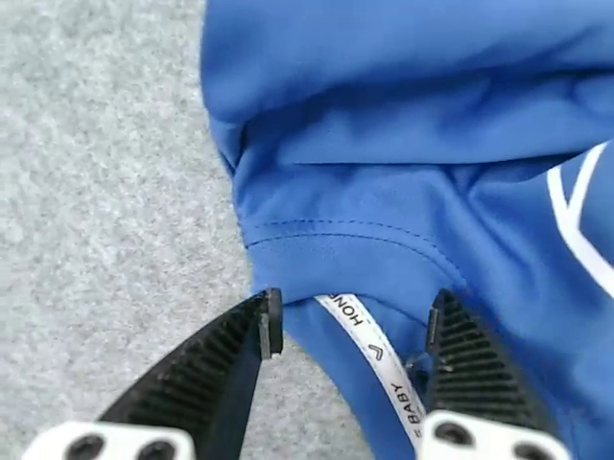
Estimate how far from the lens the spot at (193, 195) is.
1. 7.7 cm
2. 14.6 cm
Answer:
2
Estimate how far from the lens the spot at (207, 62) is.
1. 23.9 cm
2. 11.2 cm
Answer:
2
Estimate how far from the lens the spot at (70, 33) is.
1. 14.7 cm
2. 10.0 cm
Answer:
1
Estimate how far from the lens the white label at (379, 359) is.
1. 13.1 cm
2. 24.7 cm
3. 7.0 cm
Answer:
1
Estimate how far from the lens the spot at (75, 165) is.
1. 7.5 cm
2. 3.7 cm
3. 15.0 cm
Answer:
3
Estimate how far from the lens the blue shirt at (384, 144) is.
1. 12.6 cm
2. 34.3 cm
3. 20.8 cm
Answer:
1
